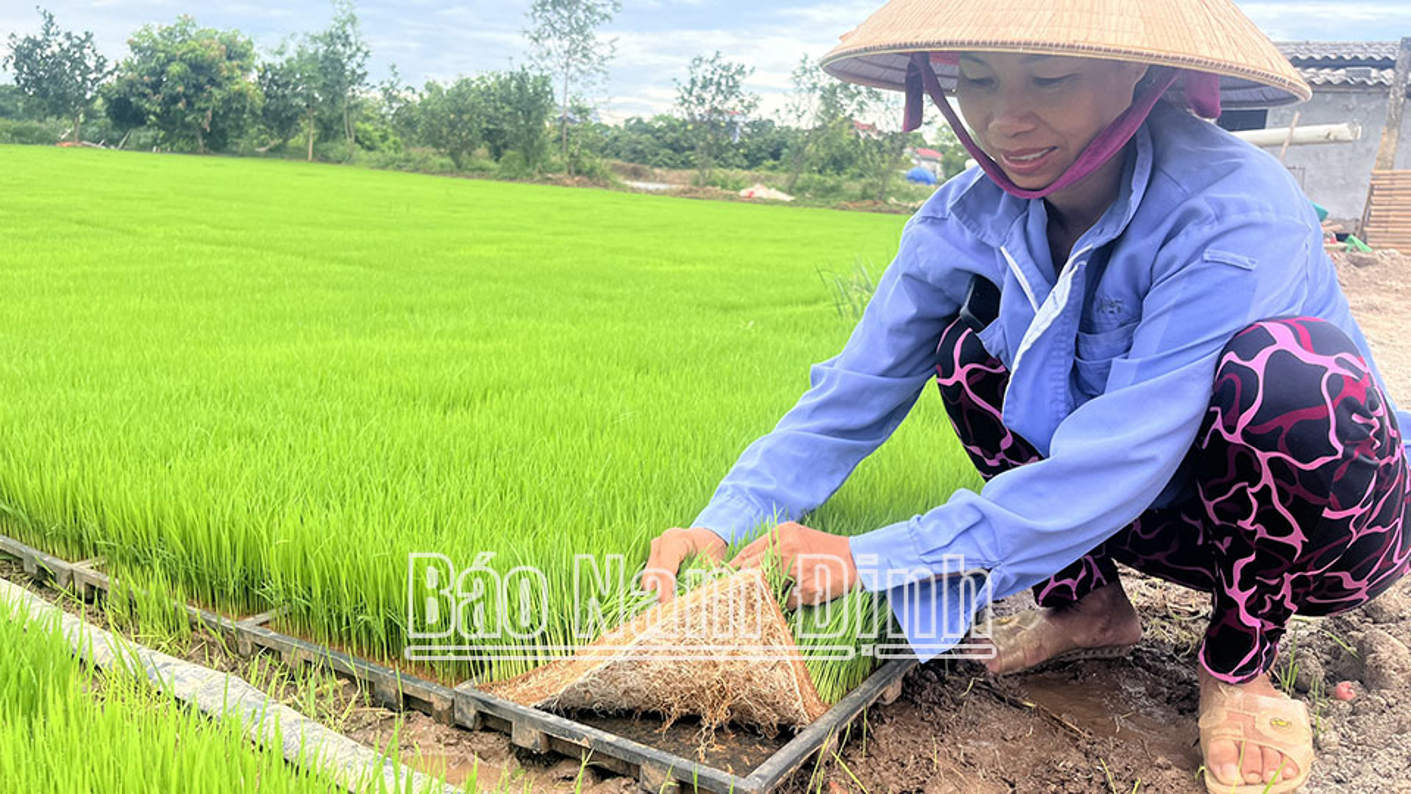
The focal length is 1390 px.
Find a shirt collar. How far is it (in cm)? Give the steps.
Pixel: (1010, 209)
Endpoints: (953, 218), (1150, 181)
Apparent size = sqrt((1150 - 953)^2 + (218 - 181)^2) = 200 px
Real size: about 18.5 cm
Depth = focal length * real size / apparent size = 1390 * 18.5 / 200 = 128.6 cm
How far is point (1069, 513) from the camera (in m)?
1.113
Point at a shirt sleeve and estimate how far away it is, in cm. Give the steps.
Pixel: (1107, 424)
Endpoints: (895, 587), (1301, 225)
Apparent size = sqrt((1301 - 895)^2 + (587 - 225)^2) = 544 px
Real size: about 44.1 cm
Depth = focal length * real size / apparent size = 1390 * 44.1 / 544 = 112.7 cm
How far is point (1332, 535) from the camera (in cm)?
114.6
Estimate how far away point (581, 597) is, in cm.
126.8
